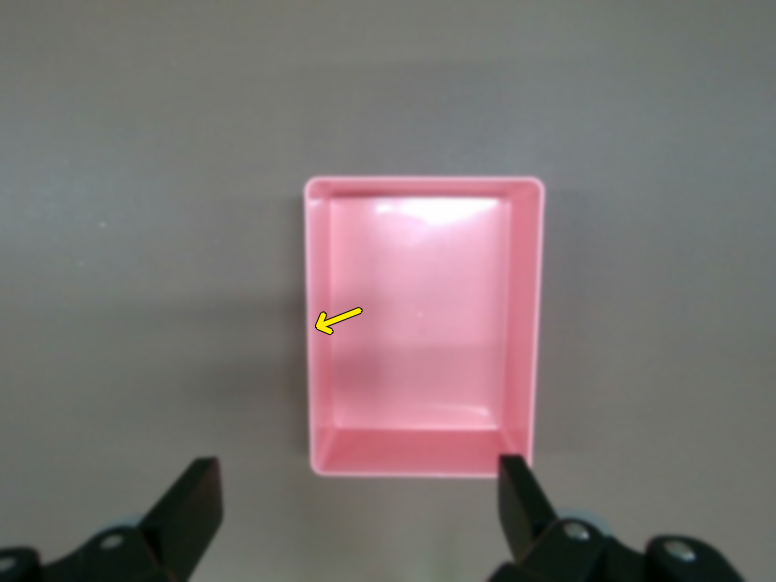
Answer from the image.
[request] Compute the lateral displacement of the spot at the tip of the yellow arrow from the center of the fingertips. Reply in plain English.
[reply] 6.7 cm left.
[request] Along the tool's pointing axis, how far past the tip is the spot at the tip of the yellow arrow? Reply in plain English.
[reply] It's 36.4 cm.
